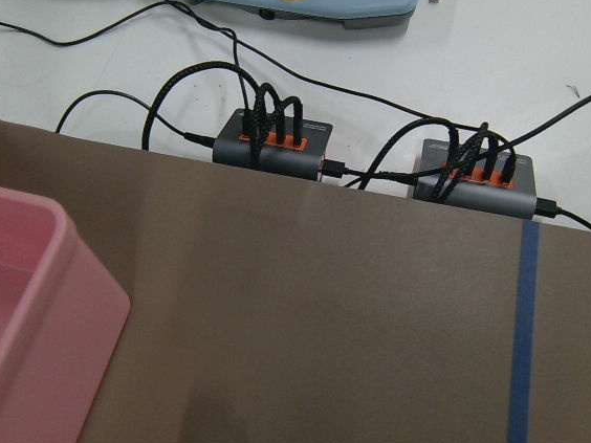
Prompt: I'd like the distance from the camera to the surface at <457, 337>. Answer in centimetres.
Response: 26.4 cm.

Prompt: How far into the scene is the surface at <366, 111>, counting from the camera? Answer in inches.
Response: 18.3 in.

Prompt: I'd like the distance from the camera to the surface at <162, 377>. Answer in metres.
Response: 0.264 m.

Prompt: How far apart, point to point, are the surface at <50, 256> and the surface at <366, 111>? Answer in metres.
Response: 0.342 m.

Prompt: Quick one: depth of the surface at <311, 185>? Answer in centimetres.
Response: 31.1 cm.

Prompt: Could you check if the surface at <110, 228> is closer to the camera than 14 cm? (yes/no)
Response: No.

